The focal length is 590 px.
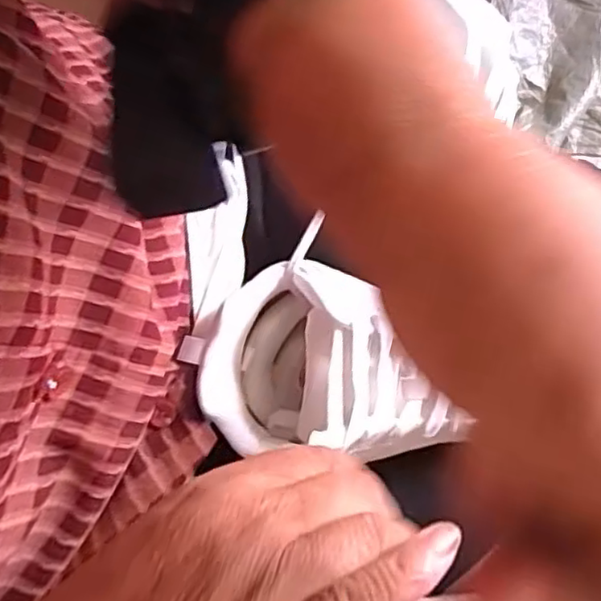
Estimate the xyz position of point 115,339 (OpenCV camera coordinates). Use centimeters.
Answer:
(-7.4, 1.1, 29.6)

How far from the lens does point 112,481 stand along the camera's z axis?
12.47 inches

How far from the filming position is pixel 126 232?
284mm

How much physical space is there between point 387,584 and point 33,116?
19.4 centimetres

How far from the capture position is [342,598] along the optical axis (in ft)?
0.65

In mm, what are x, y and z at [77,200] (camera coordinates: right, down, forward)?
(-85, -45, 263)

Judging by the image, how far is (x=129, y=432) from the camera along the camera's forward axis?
0.31m

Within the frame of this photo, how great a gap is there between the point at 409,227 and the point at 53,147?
0.17 m

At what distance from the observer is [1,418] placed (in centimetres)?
24.1

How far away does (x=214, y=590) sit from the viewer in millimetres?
207

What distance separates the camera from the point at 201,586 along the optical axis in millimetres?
208

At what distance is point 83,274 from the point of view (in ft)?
0.93

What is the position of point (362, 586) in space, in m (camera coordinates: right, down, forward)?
(0.023, 0.080, 0.199)

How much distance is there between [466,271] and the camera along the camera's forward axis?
104 millimetres
